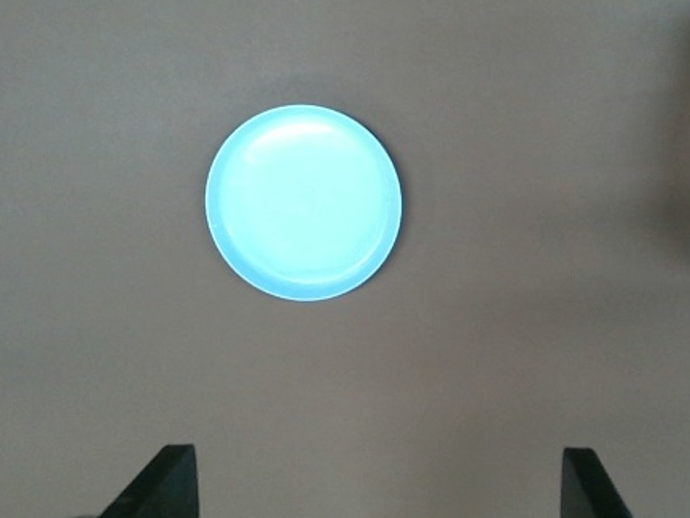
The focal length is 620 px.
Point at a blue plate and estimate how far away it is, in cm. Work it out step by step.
Position in the image: (305, 195)
Opposite edges: (303, 105), (303, 300)
Apparent span = 300 - 105 = 195 px
Actual span ≈ 18.5 cm
Depth = focal length * actual span / apparent span = 620 * 18.5 / 195 = 58.8 cm
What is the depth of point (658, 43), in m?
0.57
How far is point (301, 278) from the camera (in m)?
0.61
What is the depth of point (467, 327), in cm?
62.2
